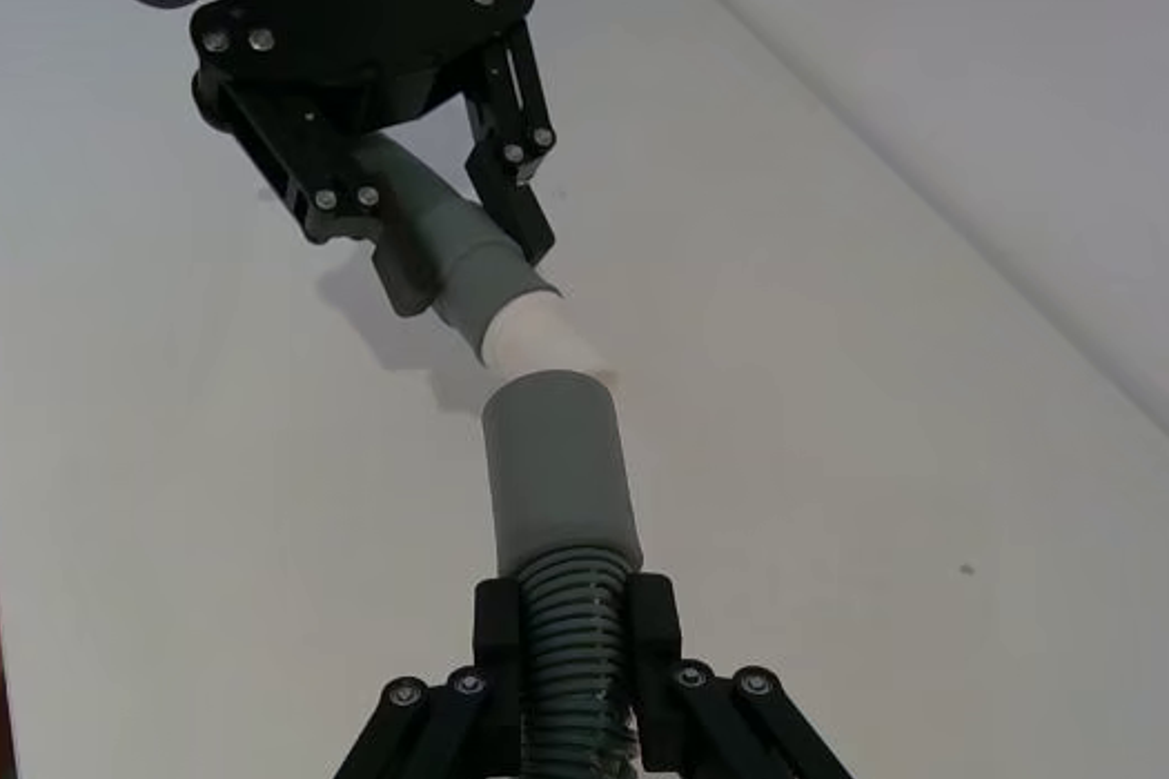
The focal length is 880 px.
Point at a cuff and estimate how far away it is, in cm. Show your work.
Location: (557, 468)
Edge pixels: (491, 481), (623, 465)
Span in the image = sqrt((623 - 491)**2 + (481 - 465)**2) = 133 px
True span ~ 2.7 cm
Distance from the camera = focal length * true span / span in the image = 880 * 2.7 / 133 = 17.9 cm
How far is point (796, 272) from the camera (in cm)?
39.1
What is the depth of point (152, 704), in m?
0.252
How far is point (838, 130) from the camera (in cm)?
46.7
